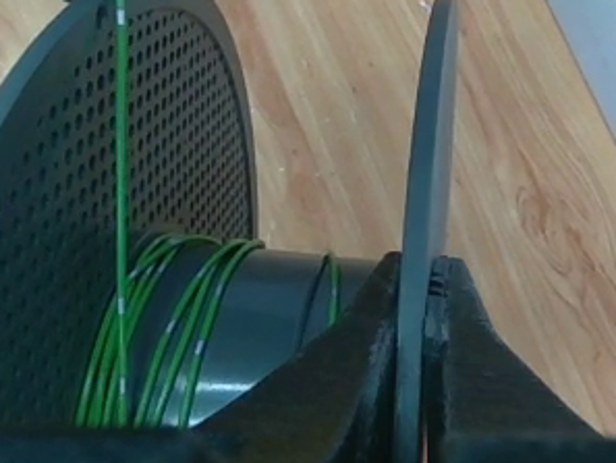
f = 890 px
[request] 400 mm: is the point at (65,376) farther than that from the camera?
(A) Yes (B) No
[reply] (B)
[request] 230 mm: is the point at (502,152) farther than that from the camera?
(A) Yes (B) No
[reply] (A)
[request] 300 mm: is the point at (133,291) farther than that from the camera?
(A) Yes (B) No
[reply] (B)
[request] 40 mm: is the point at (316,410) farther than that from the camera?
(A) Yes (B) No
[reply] (A)
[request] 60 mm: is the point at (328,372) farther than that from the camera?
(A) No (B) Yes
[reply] (B)
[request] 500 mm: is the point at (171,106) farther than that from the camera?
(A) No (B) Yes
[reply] (A)
